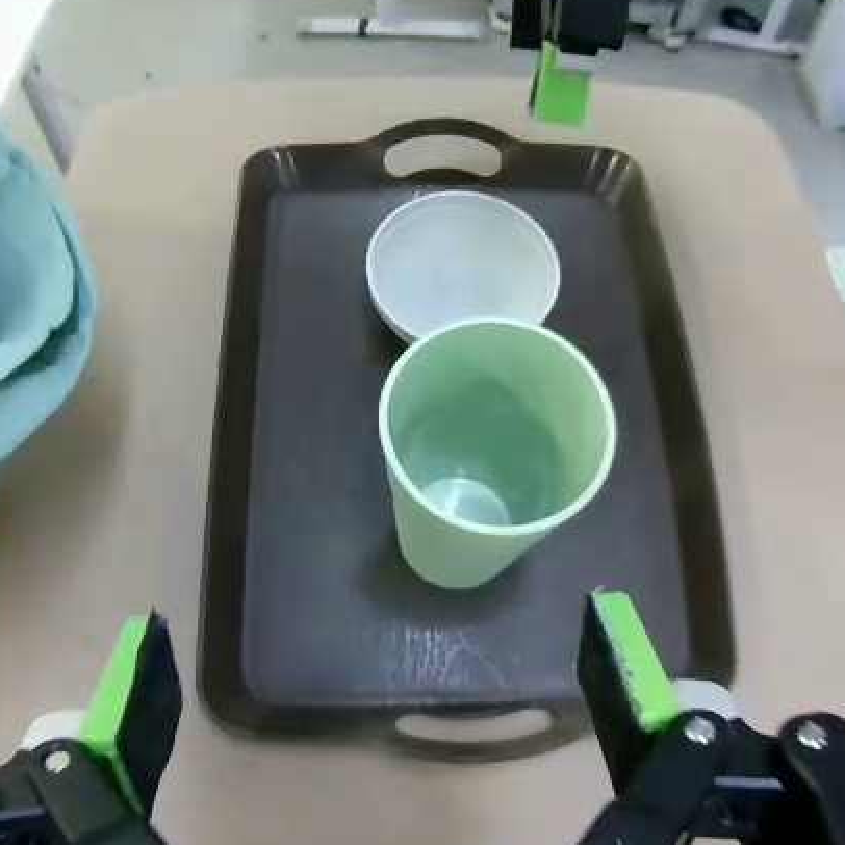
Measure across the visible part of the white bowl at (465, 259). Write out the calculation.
Actual span ≈ 11.5 cm
Edge pixels: (367, 275), (555, 247)
Span in the image = √((555 − 367)² + (275 − 247)²) = 190 px
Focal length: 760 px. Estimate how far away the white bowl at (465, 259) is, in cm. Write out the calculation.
Depth = focal length × actual span / span in the image = 760 × 11.5 / 190 = 46.0 cm
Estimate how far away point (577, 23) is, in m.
0.26
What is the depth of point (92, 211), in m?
0.54
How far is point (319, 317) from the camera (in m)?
0.49
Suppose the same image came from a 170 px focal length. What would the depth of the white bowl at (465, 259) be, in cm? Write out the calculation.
Depth = focal length × actual span / span in the image = 170 × 11.5 / 190 = 10.3 cm
